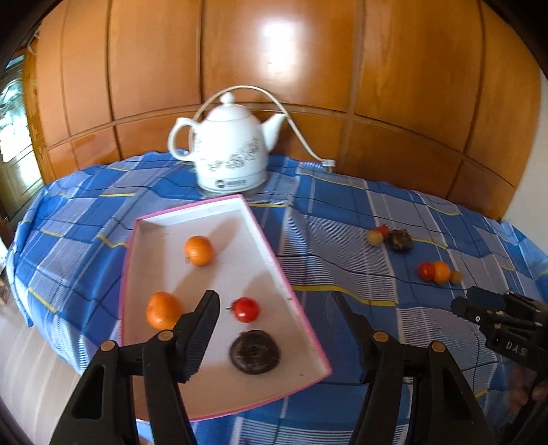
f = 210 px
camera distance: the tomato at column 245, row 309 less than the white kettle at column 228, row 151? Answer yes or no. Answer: Yes.
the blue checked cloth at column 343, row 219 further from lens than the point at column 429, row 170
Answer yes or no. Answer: No.
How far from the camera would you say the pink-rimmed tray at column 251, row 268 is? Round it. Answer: About 27 cm.
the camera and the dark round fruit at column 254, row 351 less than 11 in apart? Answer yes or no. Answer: Yes.
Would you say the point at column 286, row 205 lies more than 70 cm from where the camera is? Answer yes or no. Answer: No.
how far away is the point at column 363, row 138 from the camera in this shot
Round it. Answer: About 46 cm.
